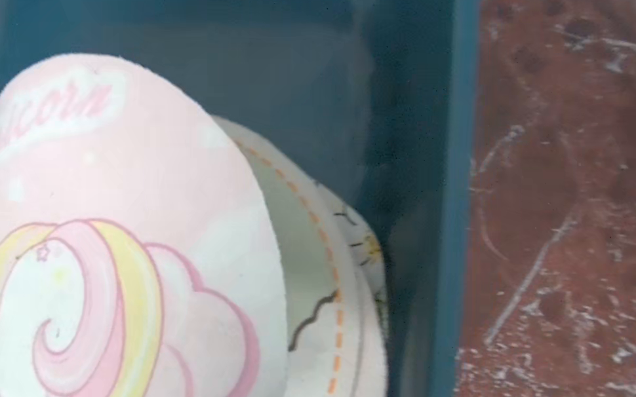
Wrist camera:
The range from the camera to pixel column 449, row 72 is 160 mm.
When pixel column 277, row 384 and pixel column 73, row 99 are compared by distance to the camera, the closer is pixel column 277, row 384.
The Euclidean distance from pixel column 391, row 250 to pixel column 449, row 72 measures 64 mm.
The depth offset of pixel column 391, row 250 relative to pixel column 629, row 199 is -48 mm.
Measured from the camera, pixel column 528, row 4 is 250 mm away.
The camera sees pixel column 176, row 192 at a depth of 100 mm.
